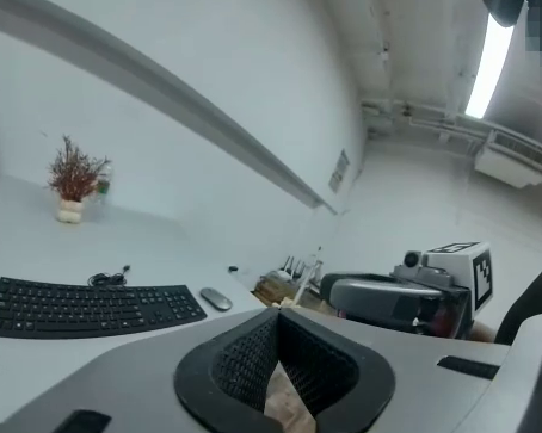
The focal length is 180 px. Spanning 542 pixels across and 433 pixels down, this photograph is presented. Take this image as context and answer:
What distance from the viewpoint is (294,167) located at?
63.28 inches

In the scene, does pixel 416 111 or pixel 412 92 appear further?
pixel 416 111

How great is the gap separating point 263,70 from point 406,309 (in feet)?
4.567

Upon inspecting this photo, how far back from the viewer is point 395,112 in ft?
6.756

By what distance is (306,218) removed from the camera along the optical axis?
2428 mm

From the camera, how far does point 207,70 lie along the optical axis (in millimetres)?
783

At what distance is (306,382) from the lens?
0.072 m

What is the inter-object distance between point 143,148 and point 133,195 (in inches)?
10.39

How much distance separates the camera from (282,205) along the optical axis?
6.347ft

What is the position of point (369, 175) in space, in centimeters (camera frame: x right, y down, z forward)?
(166.6, -69.7, 280.6)

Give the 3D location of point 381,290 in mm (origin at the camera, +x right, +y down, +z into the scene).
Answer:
(80, 54, 113)

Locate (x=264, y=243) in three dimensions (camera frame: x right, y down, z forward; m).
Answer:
(-0.071, 0.297, 1.929)

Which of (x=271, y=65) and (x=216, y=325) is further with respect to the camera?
(x=271, y=65)

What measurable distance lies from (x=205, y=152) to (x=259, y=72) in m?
0.640

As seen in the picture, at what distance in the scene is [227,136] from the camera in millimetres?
1192

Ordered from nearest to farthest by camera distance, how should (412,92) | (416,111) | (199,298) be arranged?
1. (199,298)
2. (412,92)
3. (416,111)

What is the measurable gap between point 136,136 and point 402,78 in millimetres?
2743

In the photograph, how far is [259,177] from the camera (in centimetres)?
155.1

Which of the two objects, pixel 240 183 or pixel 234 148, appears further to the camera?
pixel 240 183

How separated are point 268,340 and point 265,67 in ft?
4.665

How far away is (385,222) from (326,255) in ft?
3.495

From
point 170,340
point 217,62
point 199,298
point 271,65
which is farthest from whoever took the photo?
point 271,65

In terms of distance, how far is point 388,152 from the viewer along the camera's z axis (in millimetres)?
2696
